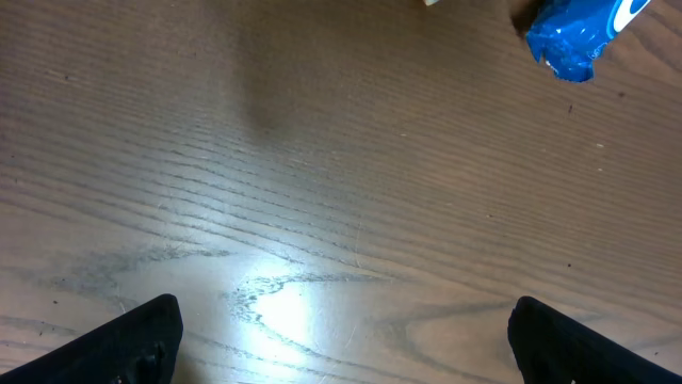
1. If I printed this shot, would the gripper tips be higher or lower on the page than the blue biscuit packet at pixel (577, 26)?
lower
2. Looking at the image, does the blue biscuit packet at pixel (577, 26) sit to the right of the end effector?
yes
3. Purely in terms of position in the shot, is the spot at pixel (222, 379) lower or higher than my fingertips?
lower
